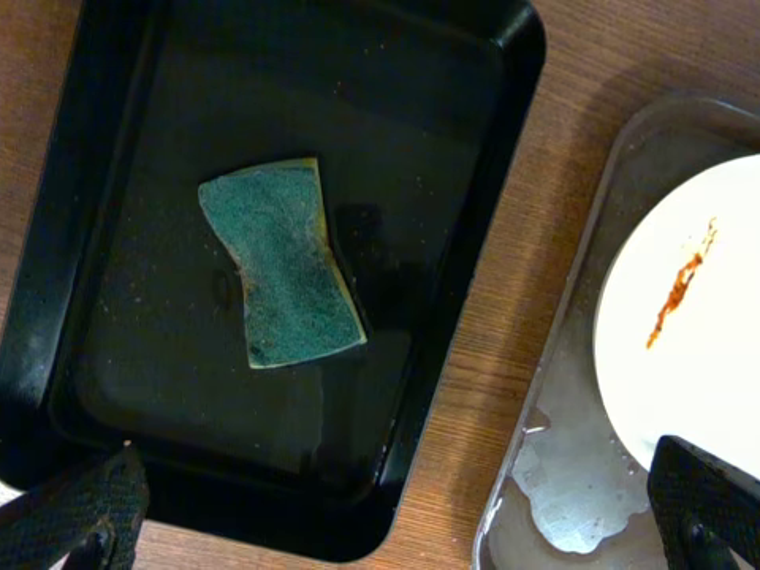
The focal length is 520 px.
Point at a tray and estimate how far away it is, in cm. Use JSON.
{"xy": [222, 86], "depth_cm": 25.2}
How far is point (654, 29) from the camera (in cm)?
26.8
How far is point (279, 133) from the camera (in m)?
0.257
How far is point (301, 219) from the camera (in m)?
0.235
